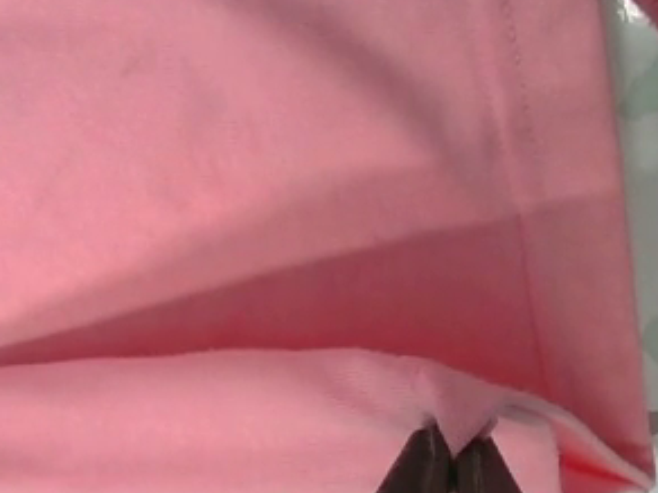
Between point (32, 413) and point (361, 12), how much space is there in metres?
0.140

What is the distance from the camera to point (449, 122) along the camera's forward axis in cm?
17.4

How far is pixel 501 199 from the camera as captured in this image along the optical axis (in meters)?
0.180

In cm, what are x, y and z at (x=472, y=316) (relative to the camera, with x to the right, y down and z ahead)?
(3.2, 1.6, 19.7)

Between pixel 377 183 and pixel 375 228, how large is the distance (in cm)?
1.1

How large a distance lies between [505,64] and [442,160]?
2.4cm

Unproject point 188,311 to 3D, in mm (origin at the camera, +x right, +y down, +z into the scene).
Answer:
(-32, 16, 213)

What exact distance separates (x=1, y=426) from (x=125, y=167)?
0.305 ft

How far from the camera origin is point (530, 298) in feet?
0.629

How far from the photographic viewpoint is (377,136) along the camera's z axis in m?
0.178

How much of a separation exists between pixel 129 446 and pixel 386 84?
12.3cm

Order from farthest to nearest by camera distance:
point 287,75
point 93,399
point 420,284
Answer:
point 93,399
point 420,284
point 287,75

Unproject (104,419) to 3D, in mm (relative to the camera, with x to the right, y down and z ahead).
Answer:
(-57, 45, 234)

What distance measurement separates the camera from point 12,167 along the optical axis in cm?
20.0

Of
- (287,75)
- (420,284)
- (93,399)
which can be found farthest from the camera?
(93,399)

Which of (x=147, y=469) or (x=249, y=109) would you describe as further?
(x=147, y=469)

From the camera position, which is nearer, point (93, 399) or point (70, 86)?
point (70, 86)

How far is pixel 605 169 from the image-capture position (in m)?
0.172

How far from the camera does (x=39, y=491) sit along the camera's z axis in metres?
0.256

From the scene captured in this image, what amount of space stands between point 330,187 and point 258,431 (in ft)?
0.233

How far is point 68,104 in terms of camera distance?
18.9cm

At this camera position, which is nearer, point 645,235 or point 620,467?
point 645,235

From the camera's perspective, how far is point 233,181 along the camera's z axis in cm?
19.1
